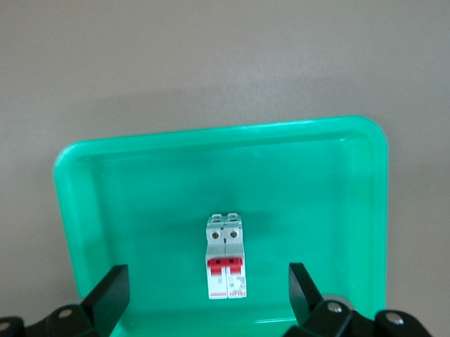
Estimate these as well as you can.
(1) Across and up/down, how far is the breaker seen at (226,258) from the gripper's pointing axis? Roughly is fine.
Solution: 0.01 m to the right, 0.03 m down
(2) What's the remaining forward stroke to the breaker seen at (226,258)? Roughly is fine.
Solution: 0.08 m
